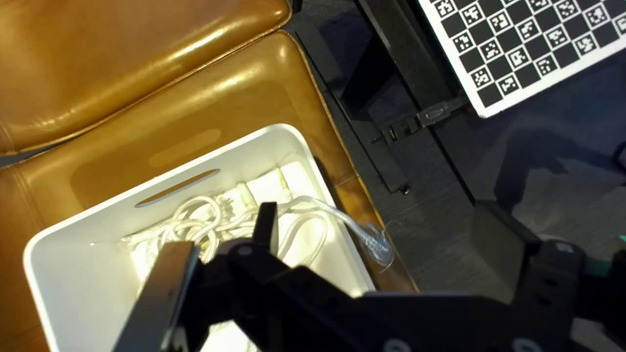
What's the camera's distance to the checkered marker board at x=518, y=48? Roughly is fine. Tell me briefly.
The camera sees the checkered marker board at x=518, y=48 at a depth of 38 centimetres.

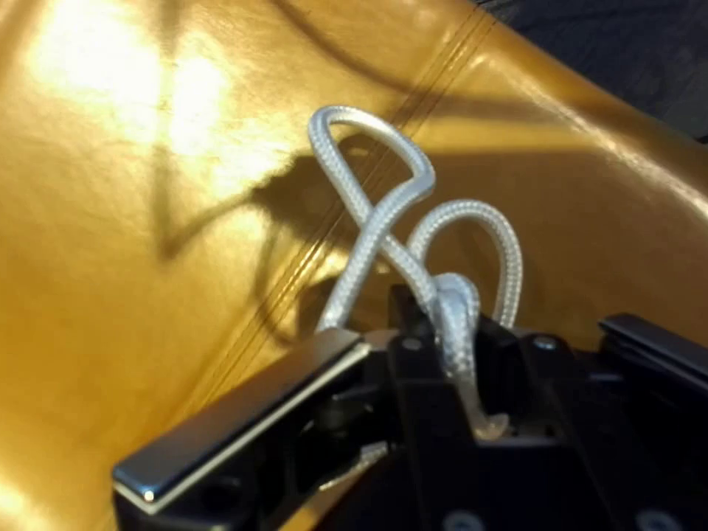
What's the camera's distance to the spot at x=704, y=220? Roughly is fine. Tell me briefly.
The camera sees the spot at x=704, y=220 at a depth of 25 centimetres.

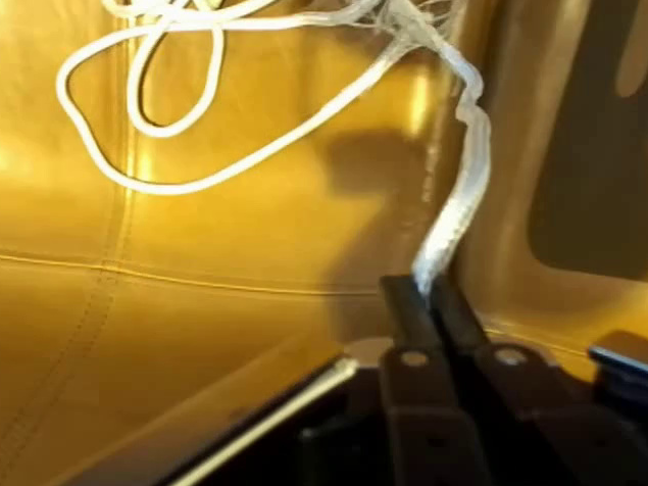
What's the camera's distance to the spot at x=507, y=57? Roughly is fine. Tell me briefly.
The camera sees the spot at x=507, y=57 at a depth of 43 centimetres.

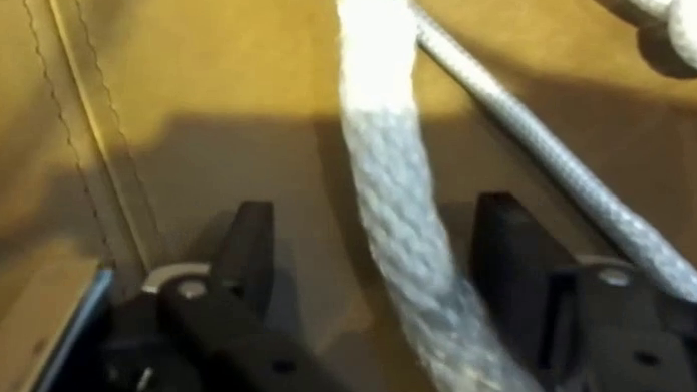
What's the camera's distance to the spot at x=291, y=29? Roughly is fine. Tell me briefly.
The camera sees the spot at x=291, y=29 at a depth of 18 centimetres.

